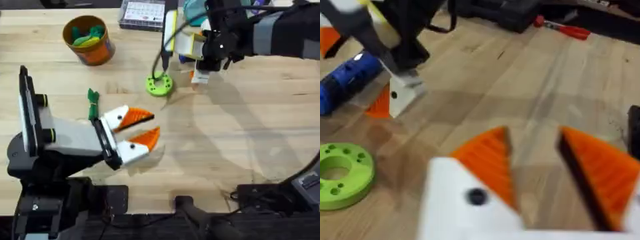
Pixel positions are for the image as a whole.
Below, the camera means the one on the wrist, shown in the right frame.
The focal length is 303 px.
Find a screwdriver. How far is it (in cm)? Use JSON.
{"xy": [344, 83], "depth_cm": 46.1}
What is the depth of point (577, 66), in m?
0.692
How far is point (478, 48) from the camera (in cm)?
70.7
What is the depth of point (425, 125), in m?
0.457
